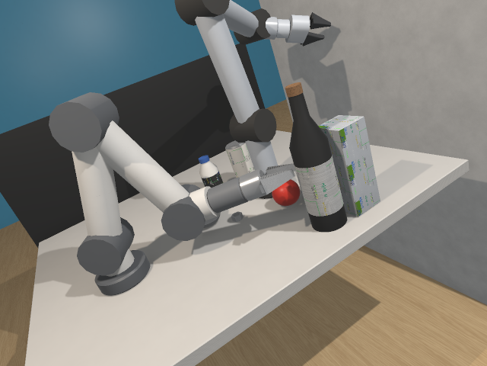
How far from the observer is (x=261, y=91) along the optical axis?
4562mm

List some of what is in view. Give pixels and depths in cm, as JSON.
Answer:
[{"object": "bottle", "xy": [209, 172], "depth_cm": 100.0}]

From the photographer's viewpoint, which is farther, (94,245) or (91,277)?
(91,277)

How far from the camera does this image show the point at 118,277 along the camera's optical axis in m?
0.758

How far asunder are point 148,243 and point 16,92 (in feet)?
11.005

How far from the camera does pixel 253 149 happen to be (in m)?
0.907

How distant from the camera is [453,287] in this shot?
1.216 m

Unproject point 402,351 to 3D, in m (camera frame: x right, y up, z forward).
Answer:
(0.492, -0.520, 1.077)

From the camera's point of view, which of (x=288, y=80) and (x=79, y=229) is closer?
(x=79, y=229)

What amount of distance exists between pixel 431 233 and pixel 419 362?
1.340 ft

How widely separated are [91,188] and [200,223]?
0.747 feet

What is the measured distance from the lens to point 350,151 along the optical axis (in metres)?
0.682

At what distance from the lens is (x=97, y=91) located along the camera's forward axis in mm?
3739

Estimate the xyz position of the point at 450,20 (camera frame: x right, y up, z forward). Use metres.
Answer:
(0.487, 0.383, 0.824)

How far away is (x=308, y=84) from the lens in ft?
4.538

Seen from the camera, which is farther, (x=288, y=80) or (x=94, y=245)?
(x=288, y=80)

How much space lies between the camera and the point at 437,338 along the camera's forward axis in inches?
42.47

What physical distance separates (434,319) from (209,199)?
898 millimetres
